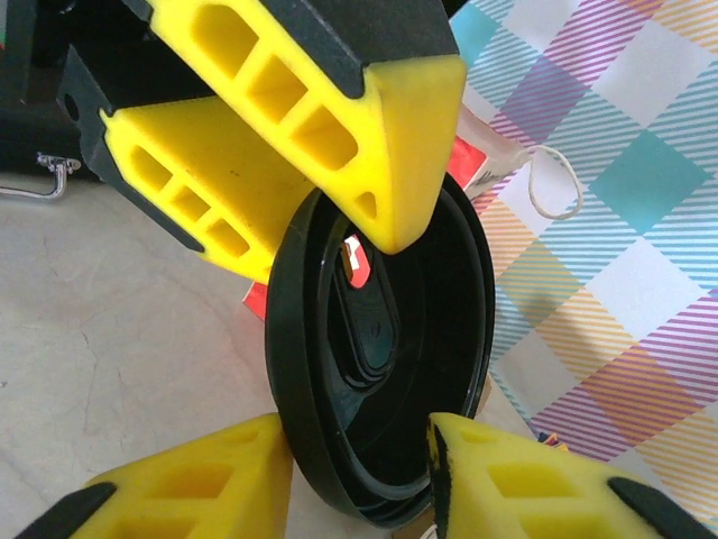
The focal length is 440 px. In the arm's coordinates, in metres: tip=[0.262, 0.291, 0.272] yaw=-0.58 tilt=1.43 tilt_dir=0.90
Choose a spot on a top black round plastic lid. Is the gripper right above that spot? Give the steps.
Top black round plastic lid: pixel (387, 353)
Going straight down, the gripper lands: below the image
Error right in the image ≈ 0.014 m
Error up in the image ≈ 0.038 m
Image right, in the arm's axes = (cos(yaw), sin(yaw)) = (cos(-0.58), sin(-0.58)) = (0.836, -0.548)
Image up, in the arm's axes = (-sin(yaw), cos(yaw)) = (0.548, 0.836)
Move = error right · image right + error up · image up = 0.014 · (0.836, -0.548) + 0.038 · (0.548, 0.836) = (0.033, 0.024) m
Goal = tip + move = (0.262, 0.291) + (0.033, 0.024) = (0.295, 0.315) m
Distance to move = √(0.033² + 0.024²) = 0.041 m
Lined up (within 0.02 m)? 0.041 ≥ 0.02, so no
